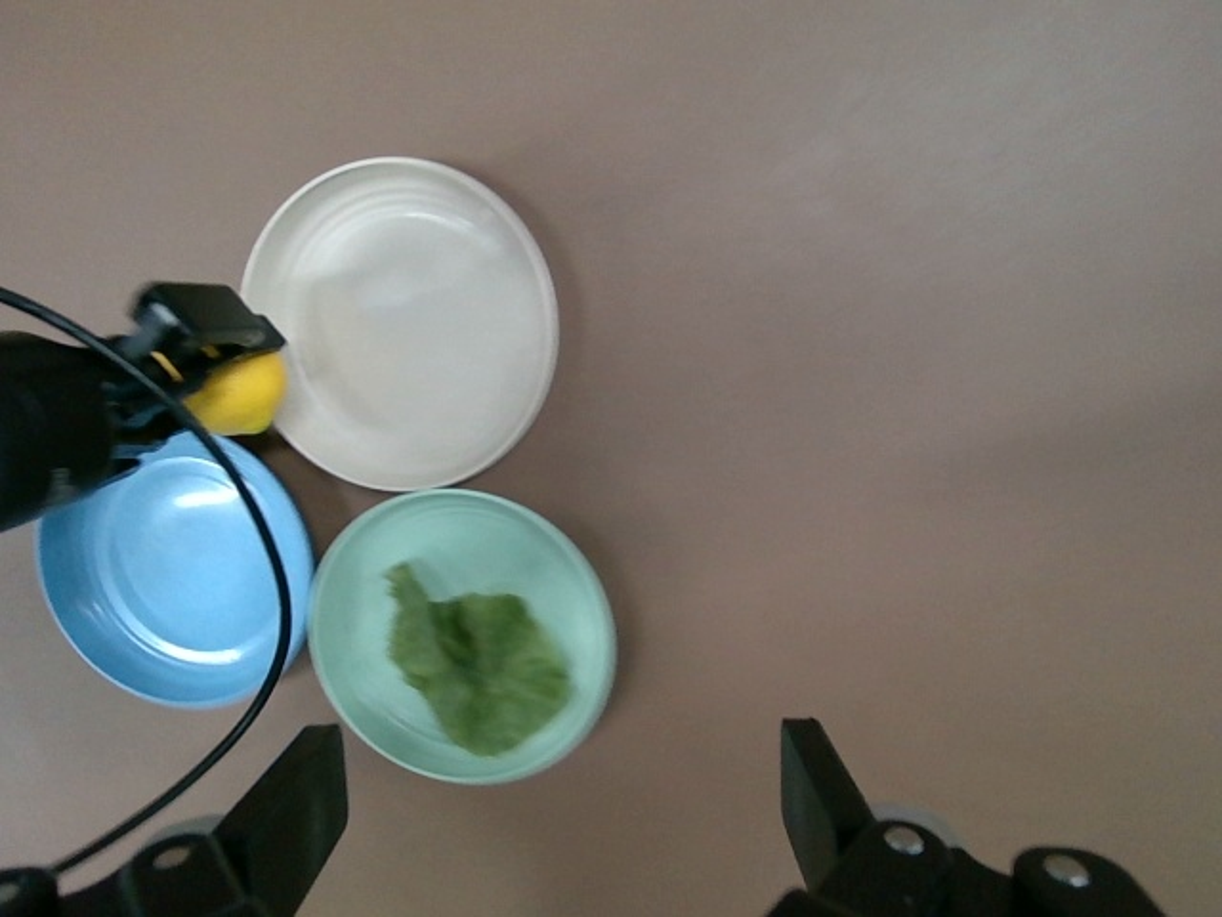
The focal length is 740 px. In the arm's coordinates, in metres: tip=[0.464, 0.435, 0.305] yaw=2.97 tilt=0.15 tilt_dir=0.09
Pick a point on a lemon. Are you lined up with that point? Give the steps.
Lemon: at (239, 396)
Spot straight below the gripper: (665, 481)
Offset right in the image ~ -0.209 m
Offset up in the image ~ 0.061 m
Image right, in the arm's axes = (cos(yaw), sin(yaw)) = (cos(2.97), sin(2.97)) = (-0.985, 0.171)
Image up, in the arm's axes = (-sin(yaw), cos(yaw)) = (-0.171, -0.985)
Move = offset right * image right + offset up * image up = -0.209 * (-0.985, 0.171) + 0.061 * (-0.171, -0.985) = (0.195, -0.096) m
Goal = tip + move = (0.464, 0.435) + (0.195, -0.096) = (0.659, 0.339) m
Length of the move = sqrt(0.195**2 + (-0.096)**2) = 0.217 m
Lined up (within 0.02 m)? 0.217 >= 0.02, so no
